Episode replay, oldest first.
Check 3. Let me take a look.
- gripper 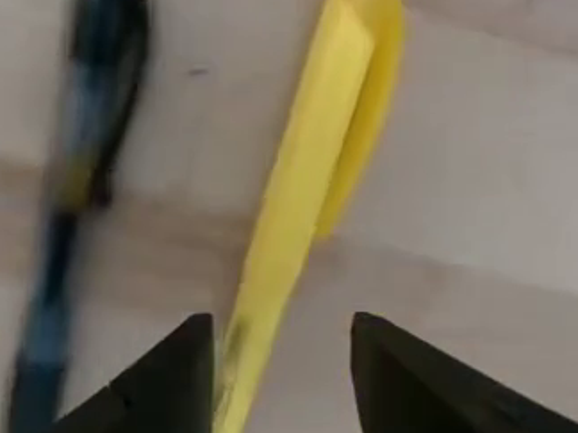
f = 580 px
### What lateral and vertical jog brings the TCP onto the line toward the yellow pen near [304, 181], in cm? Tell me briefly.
Approximately 0.4 centimeters right and 2.6 centimeters up.

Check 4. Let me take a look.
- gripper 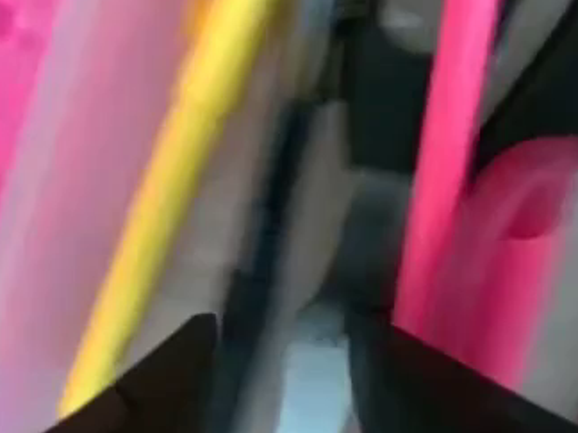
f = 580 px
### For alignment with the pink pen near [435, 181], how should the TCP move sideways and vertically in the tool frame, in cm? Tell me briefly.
About 1.9 centimeters right and 3.4 centimeters up.

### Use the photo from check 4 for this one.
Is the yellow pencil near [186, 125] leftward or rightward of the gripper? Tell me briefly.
I'm going with left.

